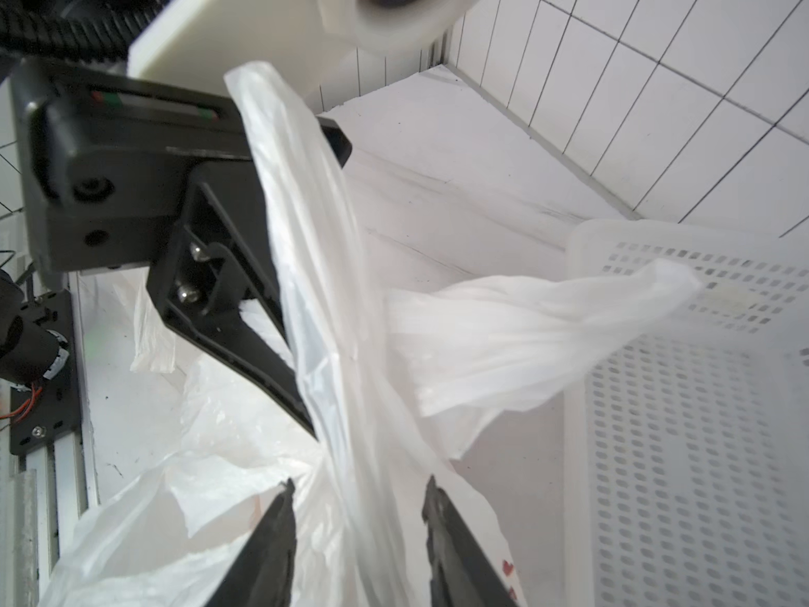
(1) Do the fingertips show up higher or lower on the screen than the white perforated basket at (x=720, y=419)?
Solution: In the shot, the fingertips appear lower than the white perforated basket at (x=720, y=419).
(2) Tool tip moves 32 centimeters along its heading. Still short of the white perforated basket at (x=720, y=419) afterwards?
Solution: no
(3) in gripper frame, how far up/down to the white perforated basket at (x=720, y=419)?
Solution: Move 159 millimeters down.
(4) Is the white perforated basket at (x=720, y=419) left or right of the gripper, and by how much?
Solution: 362 millimeters to the right, approximately.
